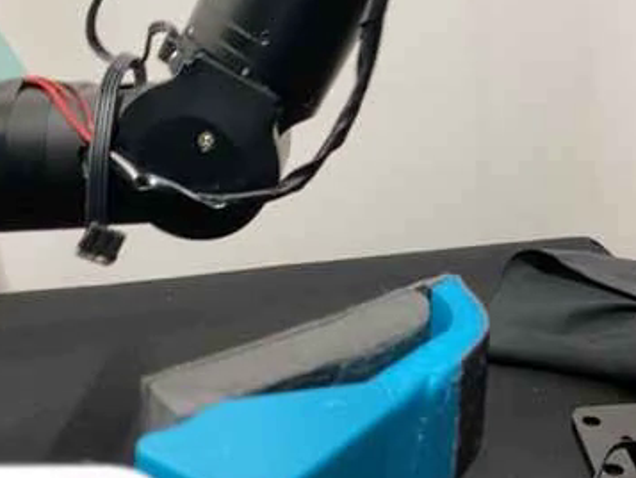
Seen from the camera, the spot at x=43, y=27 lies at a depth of 0.698 meters.
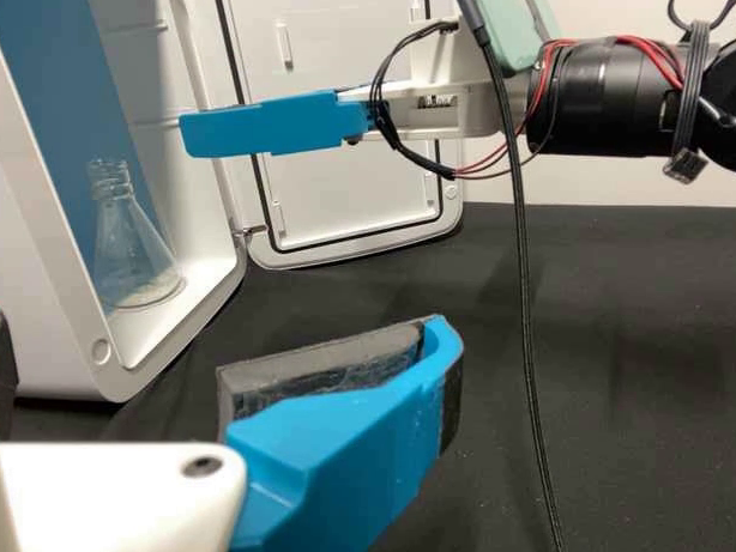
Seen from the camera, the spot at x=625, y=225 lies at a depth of 0.625 meters.
